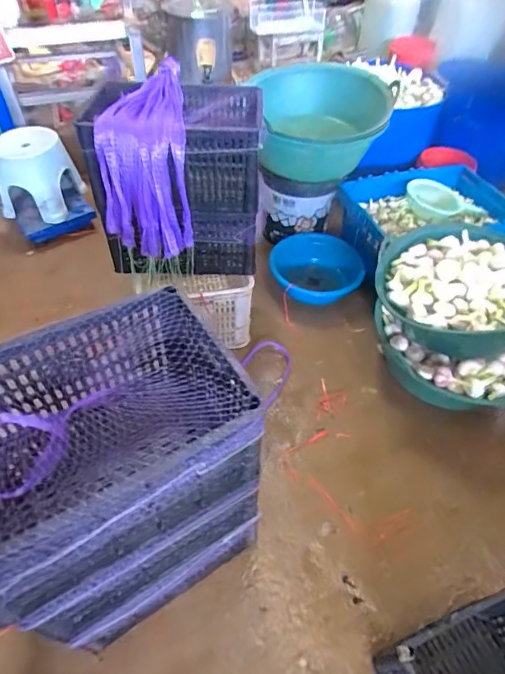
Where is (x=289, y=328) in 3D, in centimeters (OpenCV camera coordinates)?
(13.9, -3.1, 160.4)

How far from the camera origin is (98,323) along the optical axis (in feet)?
2.226

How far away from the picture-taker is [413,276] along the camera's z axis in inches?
49.63

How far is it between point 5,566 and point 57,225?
5.408ft

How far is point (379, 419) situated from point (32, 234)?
158.8 cm

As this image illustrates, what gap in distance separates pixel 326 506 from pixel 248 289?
654 millimetres

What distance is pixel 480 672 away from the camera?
2.998ft

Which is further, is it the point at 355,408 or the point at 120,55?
the point at 120,55

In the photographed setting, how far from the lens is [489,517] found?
1176 millimetres

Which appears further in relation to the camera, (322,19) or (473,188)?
(322,19)

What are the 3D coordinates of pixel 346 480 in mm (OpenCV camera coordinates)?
(267, 407, 1223)

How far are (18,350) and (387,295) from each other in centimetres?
95.6

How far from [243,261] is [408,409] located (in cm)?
72.8

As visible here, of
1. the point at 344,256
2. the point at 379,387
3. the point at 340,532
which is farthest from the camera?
the point at 344,256

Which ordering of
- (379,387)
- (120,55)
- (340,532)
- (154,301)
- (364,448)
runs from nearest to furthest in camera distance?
(154,301)
(340,532)
(364,448)
(379,387)
(120,55)

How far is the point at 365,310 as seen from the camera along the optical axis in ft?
5.230

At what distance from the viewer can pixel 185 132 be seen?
0.989 m

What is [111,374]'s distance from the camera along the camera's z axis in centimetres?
78.3

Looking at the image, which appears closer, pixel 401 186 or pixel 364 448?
pixel 364 448

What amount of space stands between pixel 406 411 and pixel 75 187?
1.665 m

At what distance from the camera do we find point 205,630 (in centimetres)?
98.7

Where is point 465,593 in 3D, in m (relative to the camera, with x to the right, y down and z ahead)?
(0.527, 0.634, 1.068)

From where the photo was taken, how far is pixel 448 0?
218.6cm
